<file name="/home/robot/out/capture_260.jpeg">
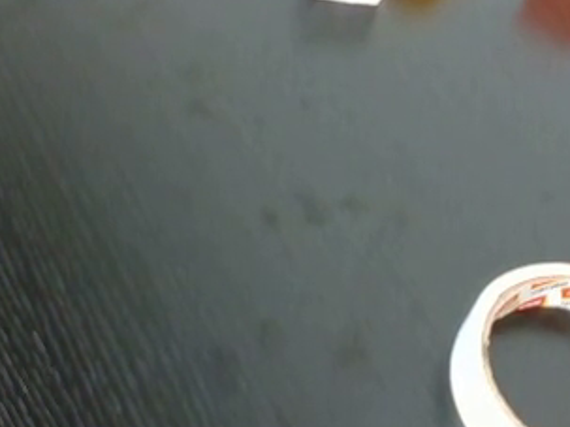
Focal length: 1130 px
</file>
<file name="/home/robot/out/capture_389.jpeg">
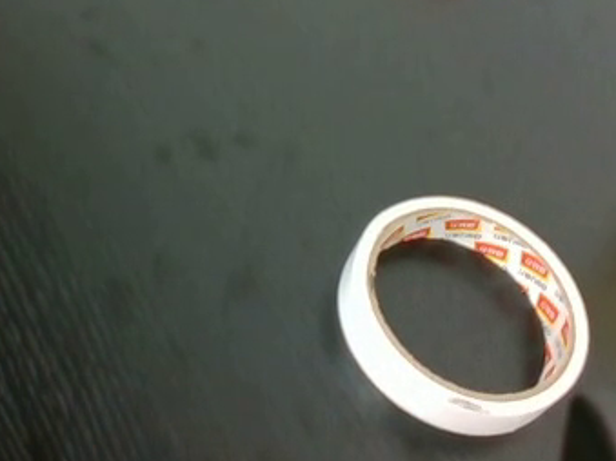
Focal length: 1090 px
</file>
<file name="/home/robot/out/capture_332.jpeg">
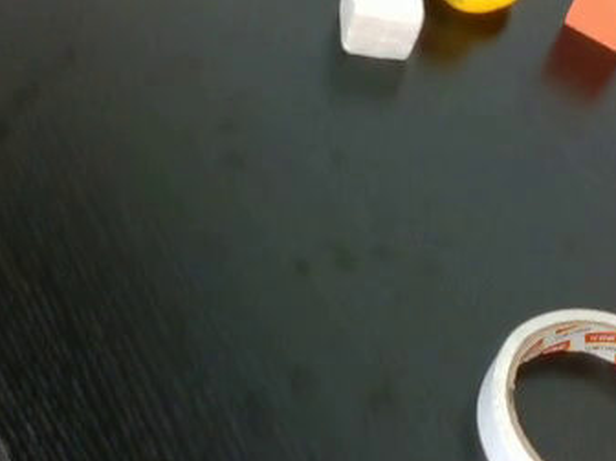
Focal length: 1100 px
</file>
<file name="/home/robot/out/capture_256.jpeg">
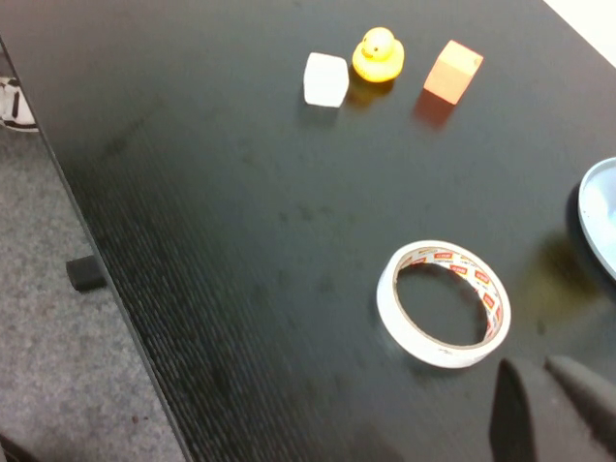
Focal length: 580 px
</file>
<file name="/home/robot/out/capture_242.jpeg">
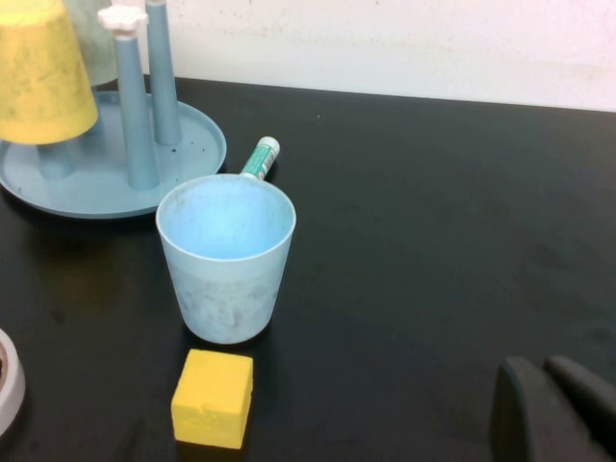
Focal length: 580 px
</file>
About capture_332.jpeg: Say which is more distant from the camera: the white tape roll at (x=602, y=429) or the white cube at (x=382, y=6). white cube
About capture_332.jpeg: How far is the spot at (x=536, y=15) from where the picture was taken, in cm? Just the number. 53.8
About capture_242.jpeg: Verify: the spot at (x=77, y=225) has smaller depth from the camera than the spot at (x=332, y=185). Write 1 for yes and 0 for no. 1
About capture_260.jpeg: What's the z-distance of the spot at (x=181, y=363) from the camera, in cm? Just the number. 37.2
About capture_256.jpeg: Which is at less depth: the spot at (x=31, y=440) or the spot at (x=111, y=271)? spot at (x=111, y=271)
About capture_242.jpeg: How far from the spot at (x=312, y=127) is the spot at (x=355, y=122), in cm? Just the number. 4.5
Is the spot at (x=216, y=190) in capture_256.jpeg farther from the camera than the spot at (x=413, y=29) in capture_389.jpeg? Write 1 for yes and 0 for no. 0
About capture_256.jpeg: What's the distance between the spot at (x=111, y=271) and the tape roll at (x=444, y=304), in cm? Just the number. 22.1
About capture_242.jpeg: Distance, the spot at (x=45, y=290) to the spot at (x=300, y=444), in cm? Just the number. 18.8
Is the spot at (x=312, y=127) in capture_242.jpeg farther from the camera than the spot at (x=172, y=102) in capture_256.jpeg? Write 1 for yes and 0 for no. 1
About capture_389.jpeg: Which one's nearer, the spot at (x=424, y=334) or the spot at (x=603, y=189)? spot at (x=424, y=334)
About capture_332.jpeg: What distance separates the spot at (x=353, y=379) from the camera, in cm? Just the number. 39.1
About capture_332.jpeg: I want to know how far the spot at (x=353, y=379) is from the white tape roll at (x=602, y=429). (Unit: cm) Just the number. 9.4
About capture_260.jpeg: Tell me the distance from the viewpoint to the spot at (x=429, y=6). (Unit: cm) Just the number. 50.2
